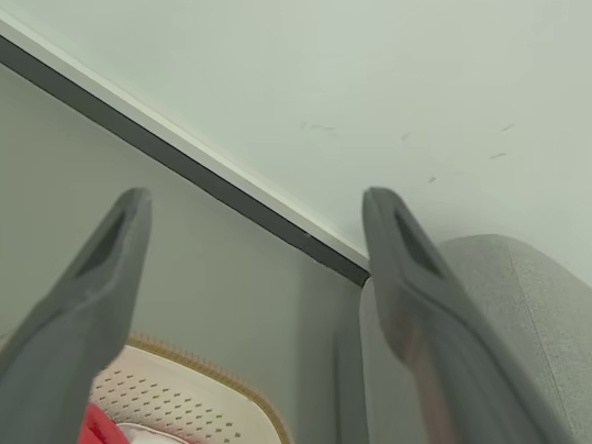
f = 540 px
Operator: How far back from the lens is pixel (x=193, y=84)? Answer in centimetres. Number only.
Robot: 68.1
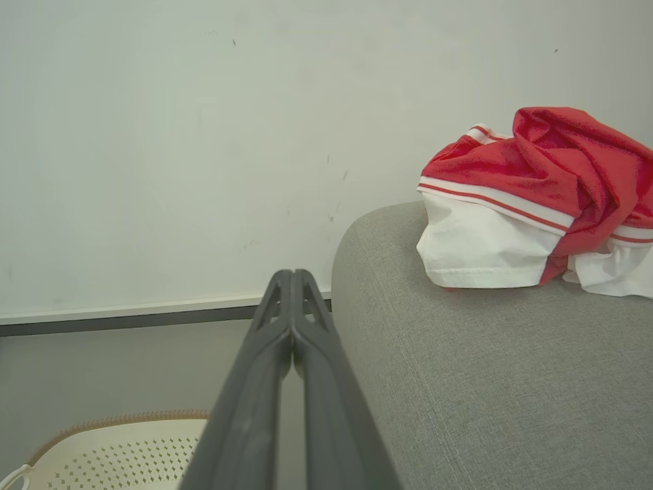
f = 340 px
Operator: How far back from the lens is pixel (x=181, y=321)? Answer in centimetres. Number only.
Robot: 79.6
